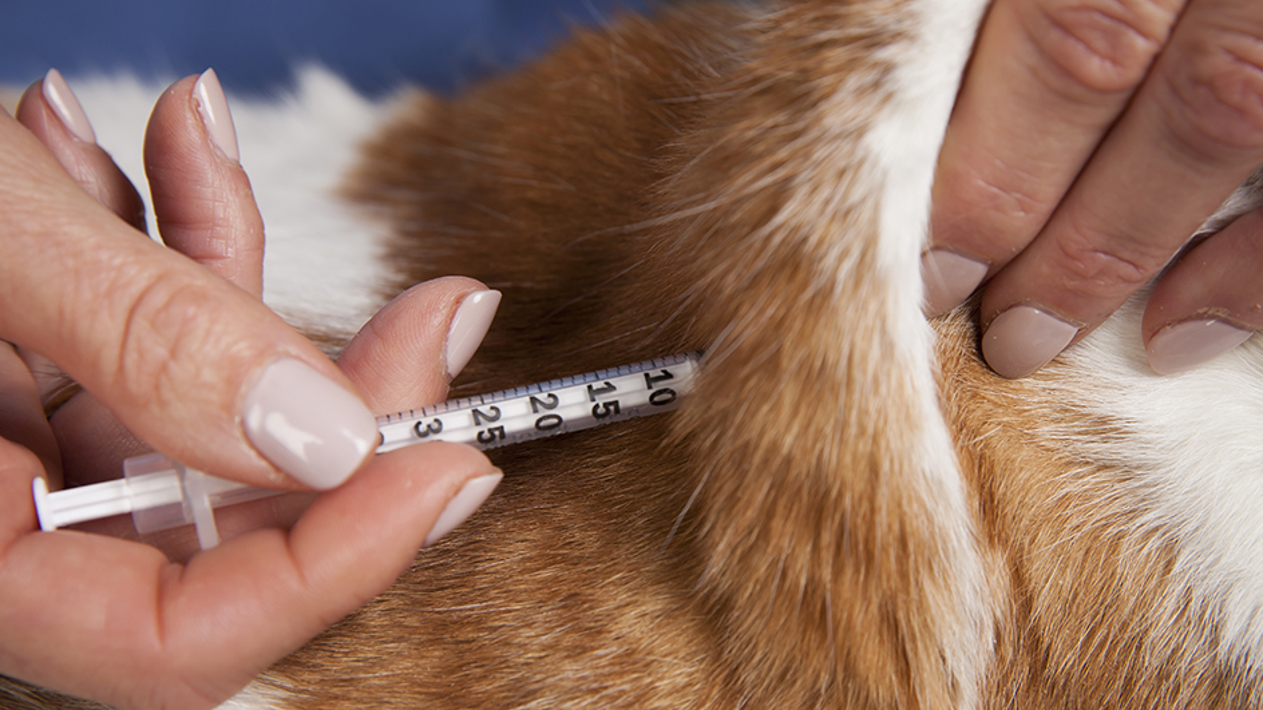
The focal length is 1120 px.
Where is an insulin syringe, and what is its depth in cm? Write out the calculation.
Position in the image: (447, 420)
Endpoints: (42, 522), (692, 377)
Size in pixels = sqrt((692 - 42)^2 + (522 - 377)^2) = 666 px
Actual size: about 8.3 cm
Depth = focal length * actual size / size in pixels = 1120 * 8.3 / 666 = 14.0 cm
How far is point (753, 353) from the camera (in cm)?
11.6
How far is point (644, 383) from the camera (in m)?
0.139
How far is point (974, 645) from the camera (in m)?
0.122
